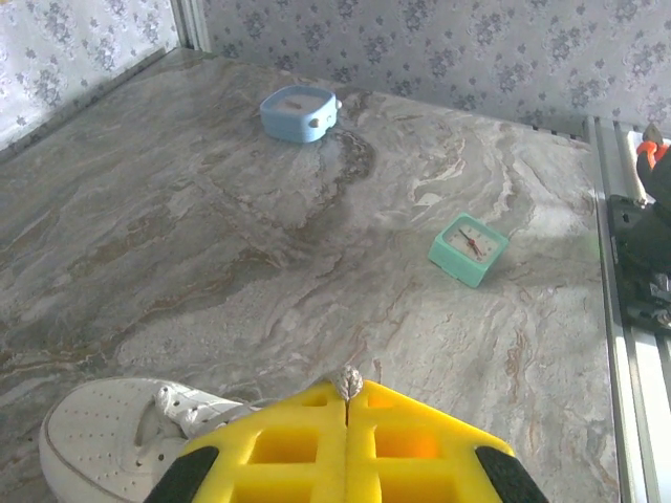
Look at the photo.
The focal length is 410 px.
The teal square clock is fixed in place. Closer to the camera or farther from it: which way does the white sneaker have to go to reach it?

Farther

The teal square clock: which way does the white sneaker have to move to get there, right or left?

Right

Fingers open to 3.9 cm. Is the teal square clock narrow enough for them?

No

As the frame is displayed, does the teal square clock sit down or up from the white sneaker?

Up

